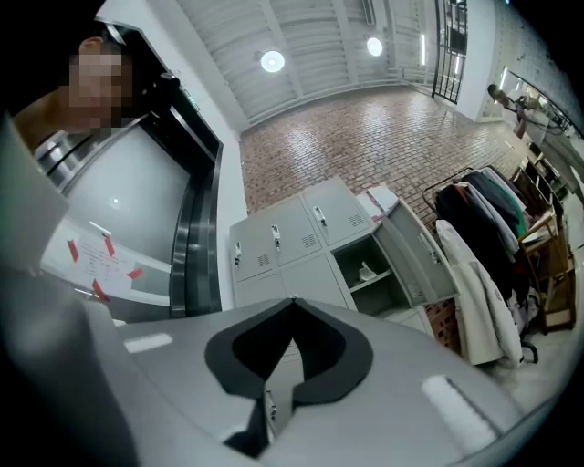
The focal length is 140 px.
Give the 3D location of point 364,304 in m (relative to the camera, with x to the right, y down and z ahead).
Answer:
(0.459, 0.466, 0.773)

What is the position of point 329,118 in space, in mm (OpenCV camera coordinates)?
(635, -1992, 1959)

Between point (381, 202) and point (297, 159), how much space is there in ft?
3.967

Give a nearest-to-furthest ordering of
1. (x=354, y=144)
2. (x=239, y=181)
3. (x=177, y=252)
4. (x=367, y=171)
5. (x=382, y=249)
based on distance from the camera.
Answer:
(x=382, y=249) < (x=177, y=252) < (x=367, y=171) < (x=354, y=144) < (x=239, y=181)

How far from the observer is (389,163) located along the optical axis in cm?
122.1

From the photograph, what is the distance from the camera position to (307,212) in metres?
0.830

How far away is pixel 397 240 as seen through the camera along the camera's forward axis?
1.637 ft

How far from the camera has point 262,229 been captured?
885 mm

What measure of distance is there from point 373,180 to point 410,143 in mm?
878

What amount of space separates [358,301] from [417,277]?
1.505ft

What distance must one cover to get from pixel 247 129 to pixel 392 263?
13.024 ft

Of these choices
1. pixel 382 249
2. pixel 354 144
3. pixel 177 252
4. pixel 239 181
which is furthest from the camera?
pixel 239 181

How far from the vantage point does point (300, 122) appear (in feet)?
7.191

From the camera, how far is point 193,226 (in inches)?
34.55

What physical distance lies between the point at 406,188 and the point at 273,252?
1.323m

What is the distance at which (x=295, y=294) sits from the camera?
2.120ft

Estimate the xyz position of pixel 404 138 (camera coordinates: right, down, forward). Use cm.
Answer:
(144.0, -121.8, 128.4)

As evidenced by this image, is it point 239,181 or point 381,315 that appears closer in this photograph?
point 381,315

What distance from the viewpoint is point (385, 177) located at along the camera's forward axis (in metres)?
1.175

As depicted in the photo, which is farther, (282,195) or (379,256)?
(282,195)

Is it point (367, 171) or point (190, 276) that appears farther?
point (367, 171)

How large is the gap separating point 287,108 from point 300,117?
916 mm

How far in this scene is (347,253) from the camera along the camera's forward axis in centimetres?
77.7
